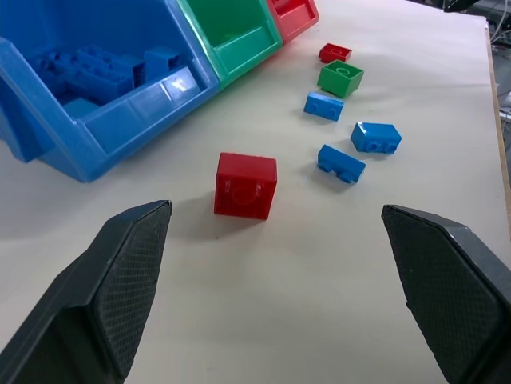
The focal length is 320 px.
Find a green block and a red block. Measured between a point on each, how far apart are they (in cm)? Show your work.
Green block: at (339, 79), depth ≈ 29.3 cm
Red block: at (245, 178), depth ≈ 16.0 cm
Difference in the image plane ≈ 13.0 cm
Depth difference = 29.3 - 16.0 = 13.3 cm
Distance = √(difference in the image plane² + depth difference²) = √(13.0² + 13.3²) = 18.6 cm
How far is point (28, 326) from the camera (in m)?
0.054
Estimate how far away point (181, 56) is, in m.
0.216
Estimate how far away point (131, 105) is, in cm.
17.2
